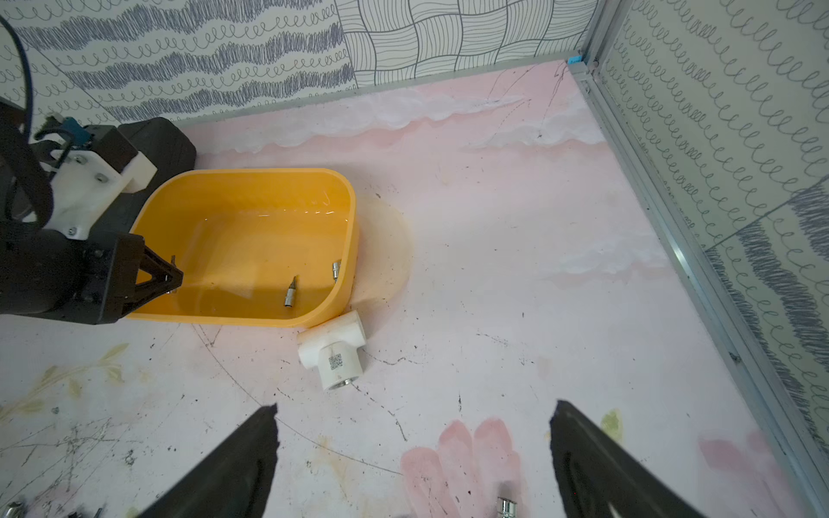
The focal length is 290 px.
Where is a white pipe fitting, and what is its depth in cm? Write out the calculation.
Pixel: (329, 342)
Edges: (304, 366), (365, 341)
Size in the image = √((365 - 304)² + (366 - 341)²) = 66 px
Actual size ≈ 5.9 cm
Depth = focal length × actual size / size in the image = 290 × 5.9 / 66 = 25.9 cm
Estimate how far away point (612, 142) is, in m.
0.386
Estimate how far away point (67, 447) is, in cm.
28.9
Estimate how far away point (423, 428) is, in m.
0.267
